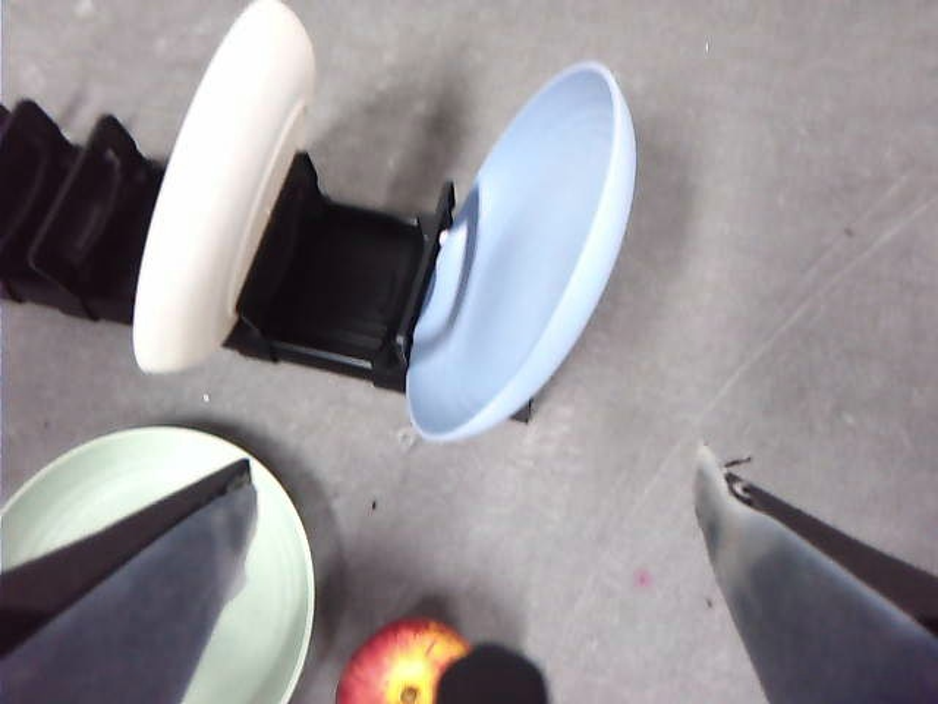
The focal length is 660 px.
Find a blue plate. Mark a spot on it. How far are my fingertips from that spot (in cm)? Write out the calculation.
Where the fingertips would meet: at (480, 477), depth ≈ 13.4 cm
Blue plate: at (534, 251), depth ≈ 35.1 cm
Forward = object depth - fingertip depth = 35.1 - 13.4 = 21.7 cm
Right of the fingertips ≈ 2.9 cm
Down from the fingertips ≈ -7.8 cm
Straight-line distance = √(forward² + right² + down²) = √(21.7² + 2.9² + (-7.8)²) = 23.2 cm
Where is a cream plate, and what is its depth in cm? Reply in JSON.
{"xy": [220, 184], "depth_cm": 26.5}
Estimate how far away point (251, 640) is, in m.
0.365
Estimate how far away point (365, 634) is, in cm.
36.8
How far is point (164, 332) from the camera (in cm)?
28.4
